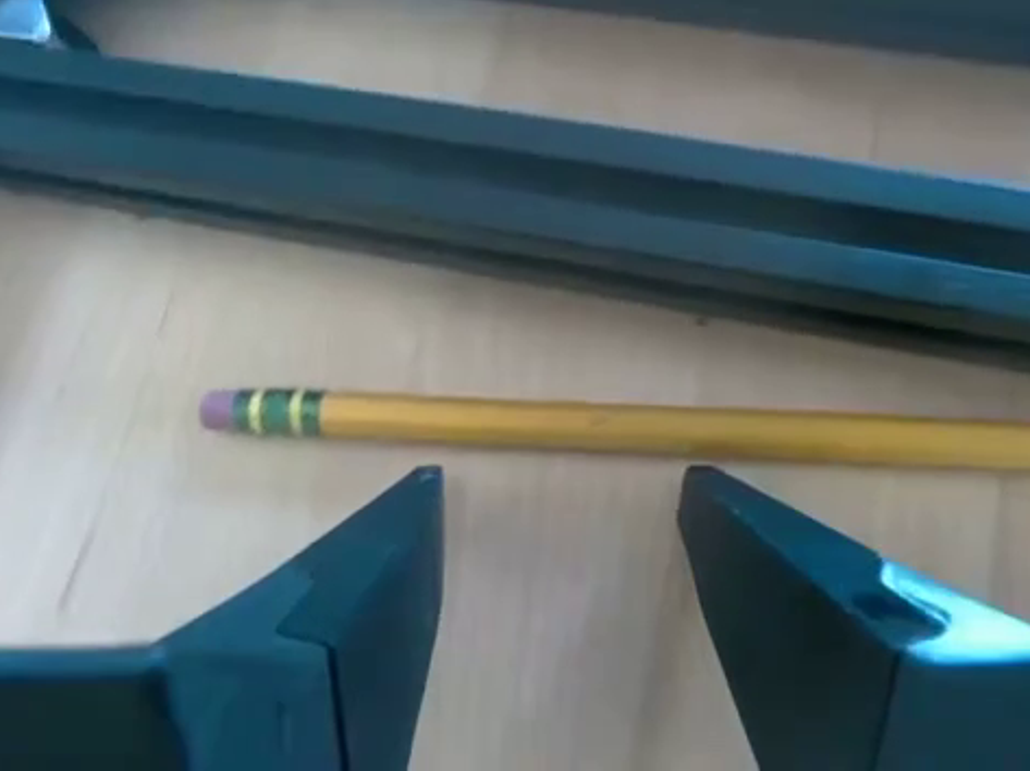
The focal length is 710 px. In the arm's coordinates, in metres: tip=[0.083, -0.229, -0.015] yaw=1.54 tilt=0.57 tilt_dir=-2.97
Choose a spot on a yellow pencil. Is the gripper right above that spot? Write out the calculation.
Yellow pencil: pixel (693, 430)
Where the gripper would land: (581, 500)
Gap right in the picture ≈ 0.017 m
Gap up in the picture ≈ 0.011 m
Picture right, in the arm's axes = (cos(yaw), sin(yaw)) = (cos(1.54), sin(1.54)) = (0.031, 1.000)
Picture up, in the arm's axes = (-sin(yaw), cos(yaw)) = (-1.000, 0.031)
Move = gap right * picture right + gap up * picture up = 0.017 * (0.031, 1.000) + 0.011 * (-1.000, 0.031) = (-0.010, 0.017) m
New position = tip + move = (0.083, -0.229) + (-0.010, 0.017) = (0.073, -0.212) m
Distance to move = sqrt((-0.010)^2 + 0.017^2) = 0.01972 m
Lined up (within 0.02 m)? 0.01972 < 0.02, so yes
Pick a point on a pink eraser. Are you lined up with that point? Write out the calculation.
Pink eraser: pixel (221, 412)
Where the gripper would land: (581, 500)
Gap right in the picture ≈ -0.058 m
Gap up in the picture ≈ 0.013 m
Picture right, in the arm's axes = (cos(yaw), sin(yaw)) = (cos(1.54), sin(1.54)) = (0.031, 1.000)
Picture up, in the arm's axes = (-sin(yaw), cos(yaw)) = (-1.000, 0.031)
Move = gap right * picture right + gap up * picture up = -0.058 * (0.031, 1.000) + 0.013 * (-1.000, 0.031) = (-0.015, -0.058) m
New position = tip + move = (0.083, -0.229) + (-0.015, -0.058) = (0.068, -0.287) m
Distance to move = sqrt((-0.015)^2 + (-0.058)^2) = 0.060 m
Lined up (within 0.02 m)? 0.060 >= 0.02, so no
